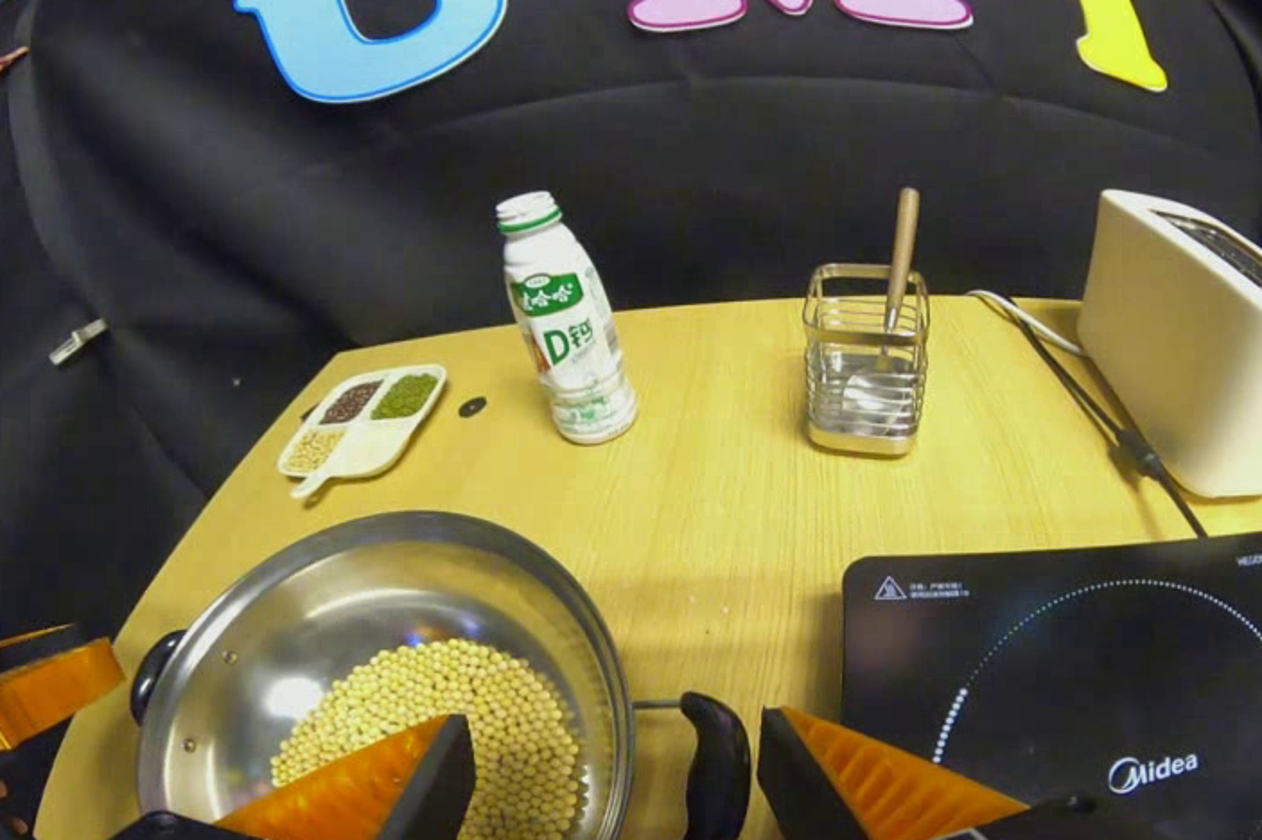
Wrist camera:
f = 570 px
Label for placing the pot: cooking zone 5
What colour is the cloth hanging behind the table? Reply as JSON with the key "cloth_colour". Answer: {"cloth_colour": "black"}
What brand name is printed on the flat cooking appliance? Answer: The brand name printed on it is Midea.
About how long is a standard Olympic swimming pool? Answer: A standard Olympic swimming pool is 50 metres long.
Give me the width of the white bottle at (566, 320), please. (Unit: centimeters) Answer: approx. 6.2 centimetres
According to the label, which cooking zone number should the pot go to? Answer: The pot should go to cooking zone 5.
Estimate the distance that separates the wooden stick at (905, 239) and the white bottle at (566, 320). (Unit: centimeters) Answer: approx. 24.7 centimetres
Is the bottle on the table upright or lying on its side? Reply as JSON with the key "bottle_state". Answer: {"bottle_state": "upright"}
